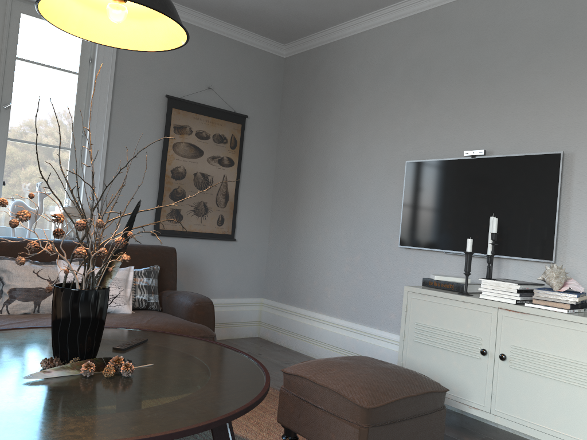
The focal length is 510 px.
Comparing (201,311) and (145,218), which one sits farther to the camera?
(145,218)

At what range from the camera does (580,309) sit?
7.70 feet

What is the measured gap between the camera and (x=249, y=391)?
162 centimetres

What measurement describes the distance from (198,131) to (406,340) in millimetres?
2456

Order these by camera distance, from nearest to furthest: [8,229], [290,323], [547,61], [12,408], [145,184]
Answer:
[12,408], [547,61], [8,229], [145,184], [290,323]

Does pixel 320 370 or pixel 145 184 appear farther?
pixel 145 184

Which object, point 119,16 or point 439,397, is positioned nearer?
point 119,16

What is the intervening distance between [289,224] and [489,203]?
6.43ft

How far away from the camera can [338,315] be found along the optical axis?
13.2 ft

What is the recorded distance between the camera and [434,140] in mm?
3456

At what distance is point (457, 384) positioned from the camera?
2.59m

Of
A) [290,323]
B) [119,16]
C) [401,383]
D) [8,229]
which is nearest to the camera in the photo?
[119,16]

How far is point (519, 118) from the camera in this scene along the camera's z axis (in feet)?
9.86

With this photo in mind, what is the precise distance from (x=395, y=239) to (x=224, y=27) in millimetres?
2354

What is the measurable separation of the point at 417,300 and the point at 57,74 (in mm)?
2921

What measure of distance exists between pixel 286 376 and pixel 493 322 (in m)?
1.04

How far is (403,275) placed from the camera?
3557 millimetres

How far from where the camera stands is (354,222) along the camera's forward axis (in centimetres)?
397

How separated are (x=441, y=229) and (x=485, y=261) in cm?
35

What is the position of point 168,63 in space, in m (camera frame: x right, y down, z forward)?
(-1.01, -1.24, 4.12)

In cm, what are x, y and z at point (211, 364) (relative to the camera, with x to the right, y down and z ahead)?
(-31, 55, 189)

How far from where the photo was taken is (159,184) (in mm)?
4064

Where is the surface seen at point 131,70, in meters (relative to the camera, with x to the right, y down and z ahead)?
(-1.25, -1.13, 3.93)
